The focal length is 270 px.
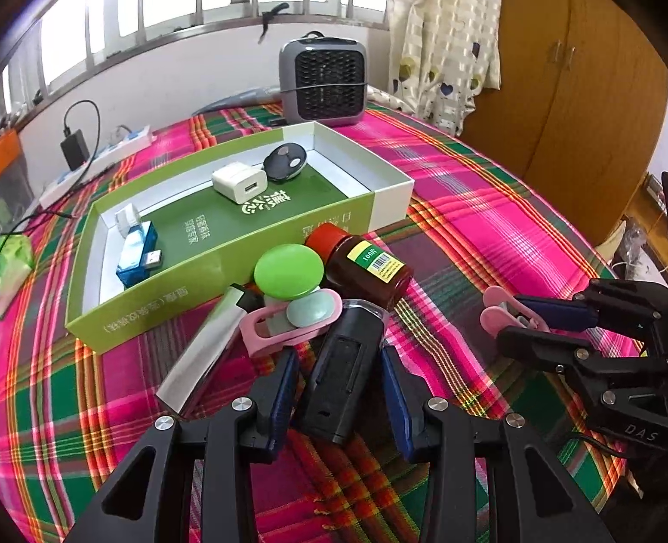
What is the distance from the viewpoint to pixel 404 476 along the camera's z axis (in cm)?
8.8

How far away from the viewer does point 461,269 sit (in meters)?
0.167

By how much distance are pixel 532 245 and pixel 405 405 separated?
205 mm

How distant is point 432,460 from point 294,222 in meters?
0.124

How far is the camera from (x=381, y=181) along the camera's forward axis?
0.659 feet

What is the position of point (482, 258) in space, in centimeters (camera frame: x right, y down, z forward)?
(11.0, -1.1, 17.5)

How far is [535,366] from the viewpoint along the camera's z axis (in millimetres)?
94

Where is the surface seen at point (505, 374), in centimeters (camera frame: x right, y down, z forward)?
(9.6, 5.6, 11.8)

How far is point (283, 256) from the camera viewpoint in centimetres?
12.8

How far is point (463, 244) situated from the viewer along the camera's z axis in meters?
0.184

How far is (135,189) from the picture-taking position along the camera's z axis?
18.4 cm

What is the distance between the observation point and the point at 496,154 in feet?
2.667

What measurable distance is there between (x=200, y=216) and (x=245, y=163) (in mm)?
78

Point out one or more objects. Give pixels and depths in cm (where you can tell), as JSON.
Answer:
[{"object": "brown pill bottle", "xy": [367, 266], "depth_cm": 12.6}, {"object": "blue card reader", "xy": [137, 254], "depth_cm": 14.4}, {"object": "dark key fob", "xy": [283, 163], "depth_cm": 21.7}, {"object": "wooden wardrobe", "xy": [574, 87]}, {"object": "grey fan heater", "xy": [322, 81], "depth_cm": 26.7}, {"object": "pink clip", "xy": [290, 325], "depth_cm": 11.4}]

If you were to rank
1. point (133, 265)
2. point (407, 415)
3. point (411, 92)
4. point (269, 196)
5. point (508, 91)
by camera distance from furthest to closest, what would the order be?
1. point (508, 91)
2. point (411, 92)
3. point (269, 196)
4. point (133, 265)
5. point (407, 415)

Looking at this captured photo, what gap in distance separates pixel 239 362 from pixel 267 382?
0.131 feet

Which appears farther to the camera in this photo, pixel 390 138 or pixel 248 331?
pixel 390 138

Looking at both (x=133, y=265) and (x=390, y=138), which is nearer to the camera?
(x=133, y=265)
